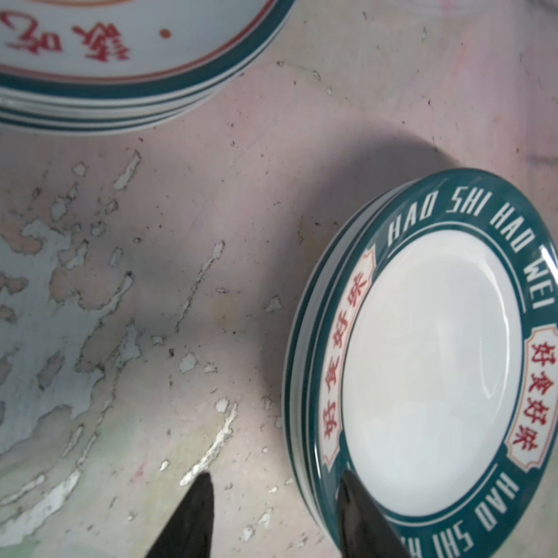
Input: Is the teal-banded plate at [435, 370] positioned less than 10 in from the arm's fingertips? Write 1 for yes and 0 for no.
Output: 1
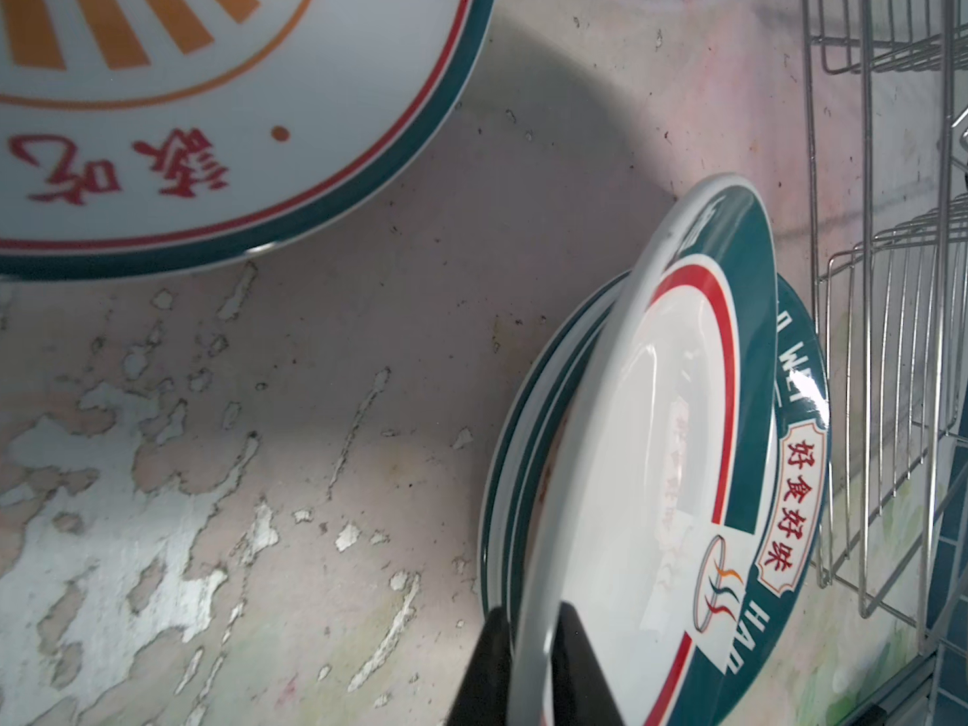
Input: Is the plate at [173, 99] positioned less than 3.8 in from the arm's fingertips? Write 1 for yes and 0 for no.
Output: 0
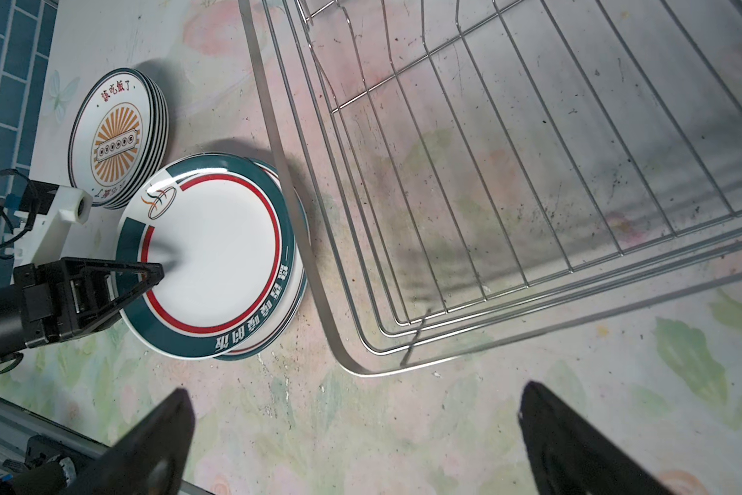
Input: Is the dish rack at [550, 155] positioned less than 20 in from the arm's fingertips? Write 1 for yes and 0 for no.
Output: 1
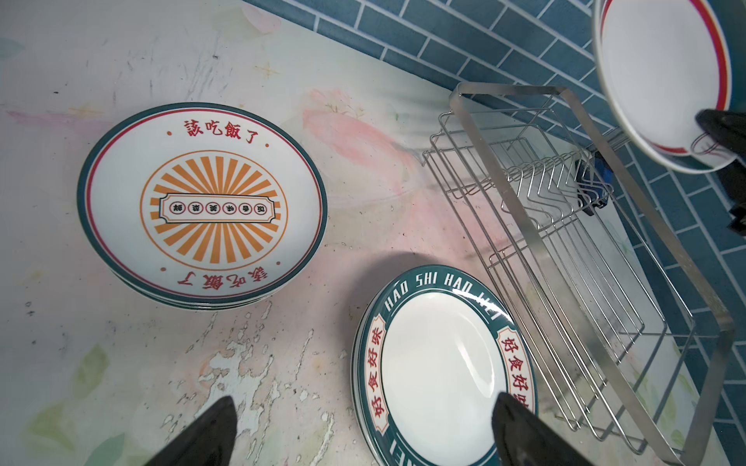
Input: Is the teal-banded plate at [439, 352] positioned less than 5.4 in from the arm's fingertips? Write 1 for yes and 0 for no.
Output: 0
